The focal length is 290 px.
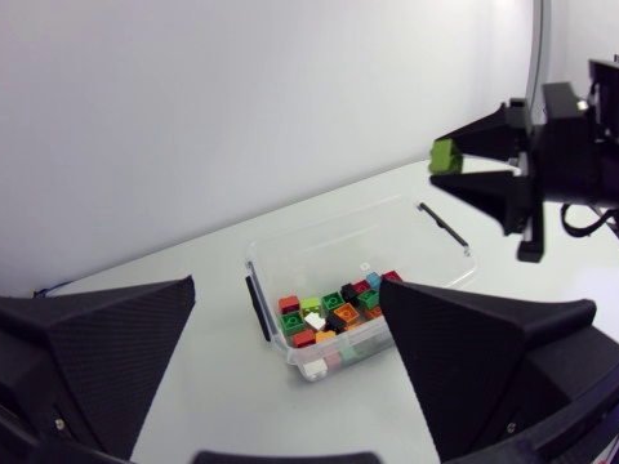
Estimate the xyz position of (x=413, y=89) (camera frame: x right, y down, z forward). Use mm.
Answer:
(307, -401, 732)

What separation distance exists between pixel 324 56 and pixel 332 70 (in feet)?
0.133

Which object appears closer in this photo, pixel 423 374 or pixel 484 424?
pixel 484 424

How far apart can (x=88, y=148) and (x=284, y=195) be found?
0.484 metres

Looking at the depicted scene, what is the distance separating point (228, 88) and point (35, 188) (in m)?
0.480

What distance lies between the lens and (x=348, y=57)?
0.591 m

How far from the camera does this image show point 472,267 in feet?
1.121

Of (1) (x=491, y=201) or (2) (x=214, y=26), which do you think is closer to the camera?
(1) (x=491, y=201)

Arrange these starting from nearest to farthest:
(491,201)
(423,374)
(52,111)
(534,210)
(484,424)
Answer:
1. (484,424)
2. (423,374)
3. (534,210)
4. (491,201)
5. (52,111)

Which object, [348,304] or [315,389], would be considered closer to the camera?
[315,389]

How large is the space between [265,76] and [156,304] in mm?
573

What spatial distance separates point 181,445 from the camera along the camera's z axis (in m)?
0.328

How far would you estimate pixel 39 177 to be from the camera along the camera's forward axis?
1.325 feet

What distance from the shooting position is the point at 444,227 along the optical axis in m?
0.396

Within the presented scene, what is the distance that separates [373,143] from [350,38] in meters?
0.306

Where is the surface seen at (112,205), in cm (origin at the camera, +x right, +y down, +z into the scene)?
(-42.9, -5.1, 53.5)

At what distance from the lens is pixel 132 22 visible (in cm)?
34.4

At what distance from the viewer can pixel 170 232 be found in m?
0.651

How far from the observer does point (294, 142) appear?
0.666 m

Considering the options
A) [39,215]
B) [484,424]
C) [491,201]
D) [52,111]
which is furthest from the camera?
[39,215]

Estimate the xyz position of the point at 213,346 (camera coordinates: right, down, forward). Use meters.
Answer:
(-0.164, 0.203, 0.467)

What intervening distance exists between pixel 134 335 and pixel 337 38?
67.7cm

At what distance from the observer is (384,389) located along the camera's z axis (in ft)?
1.304
